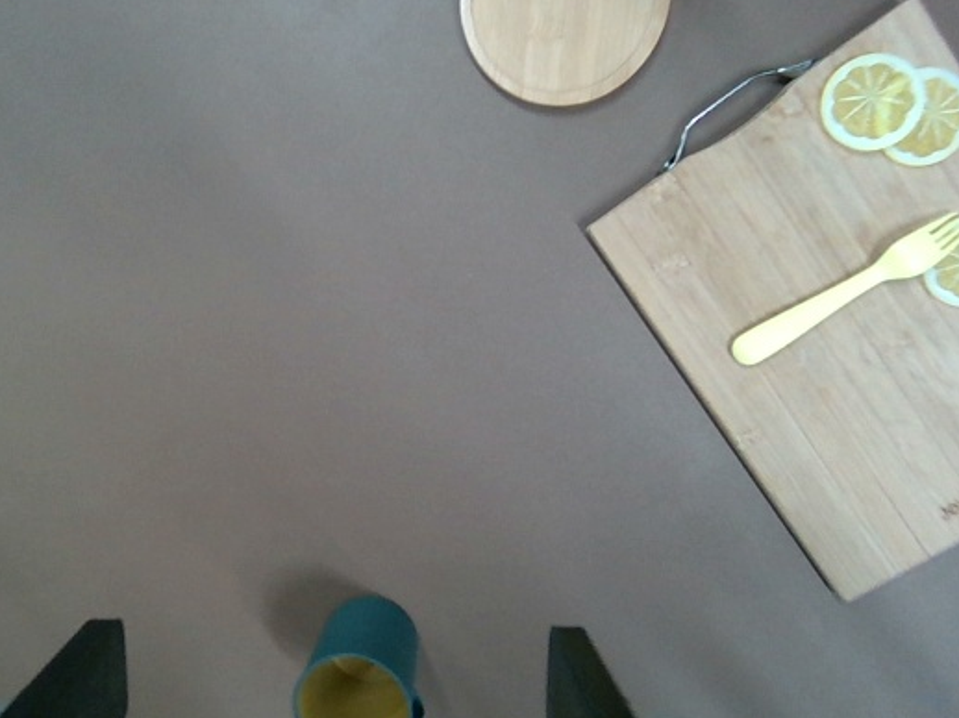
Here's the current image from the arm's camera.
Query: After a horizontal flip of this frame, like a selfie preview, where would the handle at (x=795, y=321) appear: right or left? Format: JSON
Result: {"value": "left"}
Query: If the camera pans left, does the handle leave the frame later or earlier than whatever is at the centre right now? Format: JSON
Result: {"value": "earlier"}
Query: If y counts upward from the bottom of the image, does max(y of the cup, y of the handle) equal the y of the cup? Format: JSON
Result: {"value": "no"}
